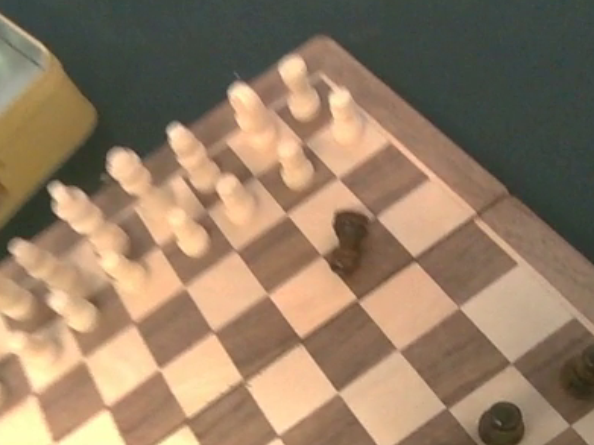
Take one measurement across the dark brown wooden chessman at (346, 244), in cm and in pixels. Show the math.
Physical size ~ 3.0 cm
Opposite edges: (342, 275), (352, 211)
Size in the image = sqrt((352 - 342)**2 + (275 - 211)**2) = 65 px
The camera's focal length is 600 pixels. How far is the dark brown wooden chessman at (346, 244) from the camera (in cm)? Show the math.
Distance from the camera = focal length * physical size / size in the image = 600 * 3.0 / 65 = 27.7 cm
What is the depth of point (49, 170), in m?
0.39
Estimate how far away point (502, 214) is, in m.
0.26
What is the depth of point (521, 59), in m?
0.31
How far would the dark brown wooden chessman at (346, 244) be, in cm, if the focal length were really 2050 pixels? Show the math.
Distance from the camera = focal length * physical size / size in the image = 2050 * 3.0 / 65 = 94.6 cm
